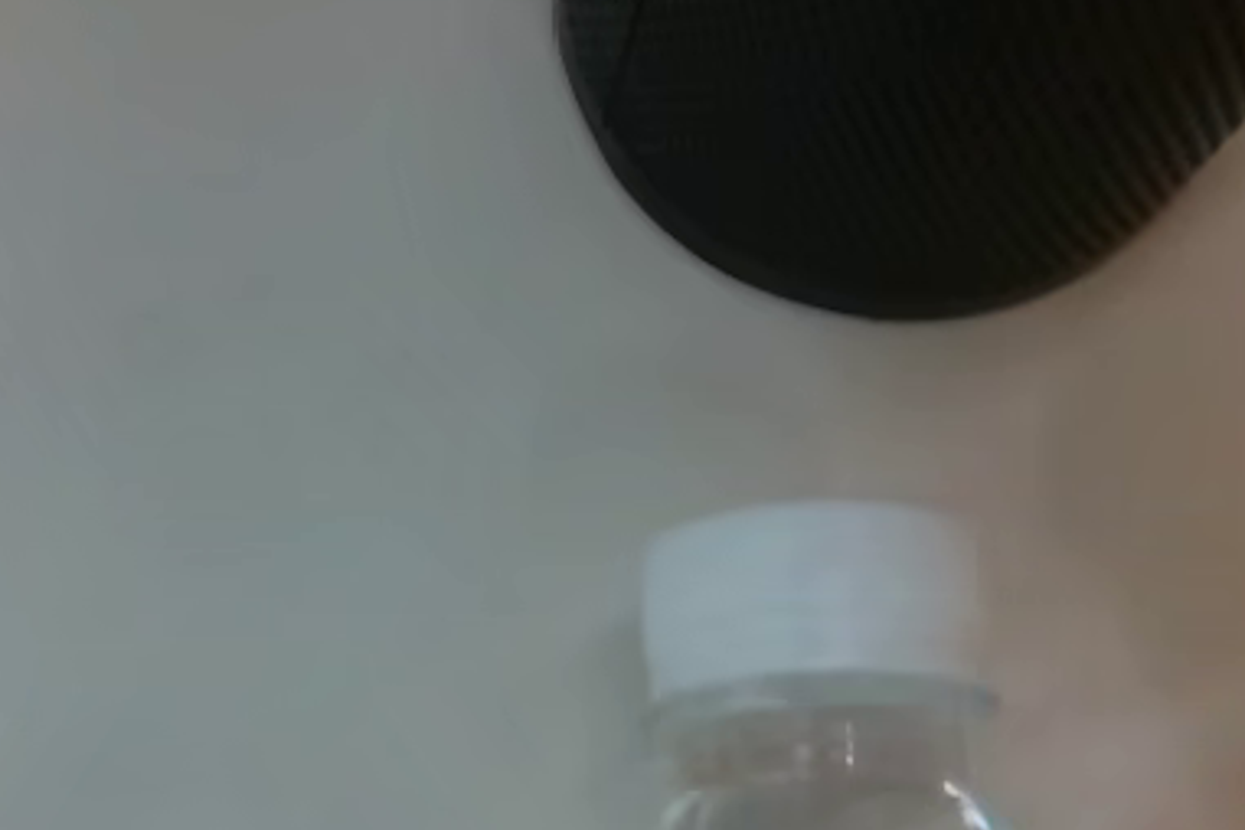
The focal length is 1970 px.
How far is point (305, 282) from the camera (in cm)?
23.2
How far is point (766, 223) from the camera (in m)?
0.216
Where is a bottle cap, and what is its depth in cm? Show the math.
Location: (785, 586)
Endpoints: (646, 604), (976, 591)
Size in the image = √((976 - 646)² + (604 - 591)²) = 330 px
Physical size ≈ 3.6 cm
Depth = focal length · physical size / size in the image = 1970 · 3.6 / 330 = 21.5 cm
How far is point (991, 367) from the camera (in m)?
0.230
